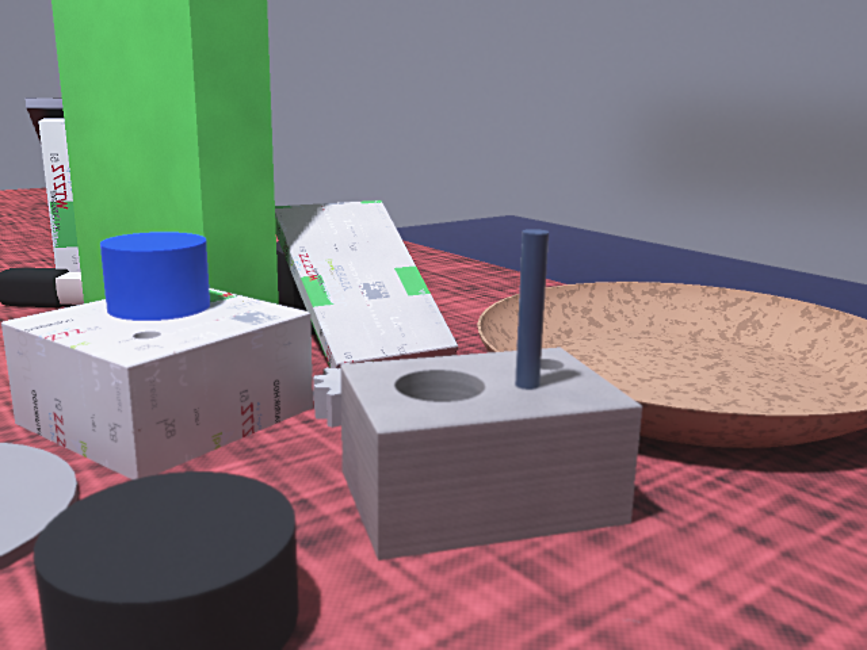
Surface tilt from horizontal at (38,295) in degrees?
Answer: 88°
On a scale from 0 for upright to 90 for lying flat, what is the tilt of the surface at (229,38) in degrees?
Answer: 0°
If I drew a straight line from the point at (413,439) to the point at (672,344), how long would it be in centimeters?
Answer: 21.6 centimeters
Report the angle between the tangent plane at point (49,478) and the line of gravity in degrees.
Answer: 90°
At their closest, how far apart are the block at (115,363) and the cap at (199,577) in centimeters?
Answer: 4.6 centimeters
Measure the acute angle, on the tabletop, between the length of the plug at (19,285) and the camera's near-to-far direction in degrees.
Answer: 87°
